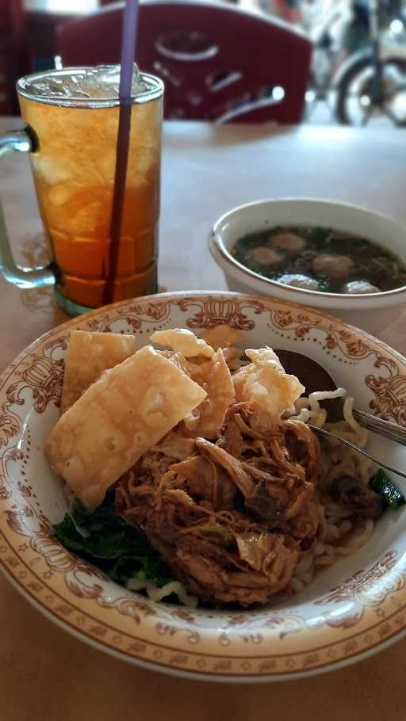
Query: The shredded chicken topping — how wide is it in reality, in m? No need to be exact. Number only.
Result: 0.09
Query: Ignore everything else; how wide is the fried wonton cracker at (x=120, y=421), in m? No need to be exact. Number only.
Result: 0.04
Query: Depth to the shredded chicken topping, please. Use m. No need to be exact. Number only.
Result: 0.45
Query: Give an estimate of the distance between the fried wonton cracker at (x=120, y=421) and the shredded chicken topping at (x=228, y=505). Use m. No need to be exact. Number only.
Result: 0.07
